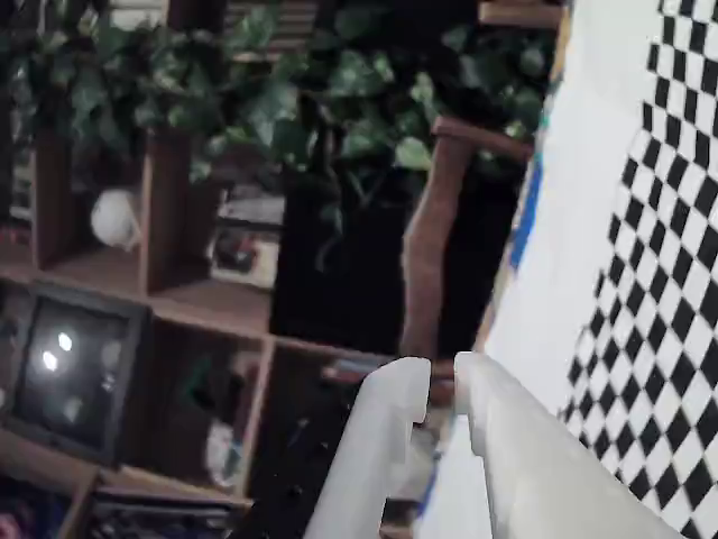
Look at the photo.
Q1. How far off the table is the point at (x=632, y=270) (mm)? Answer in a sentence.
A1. It's 0 millimetres up.

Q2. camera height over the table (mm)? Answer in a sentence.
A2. The camera is at 177 millimetres.

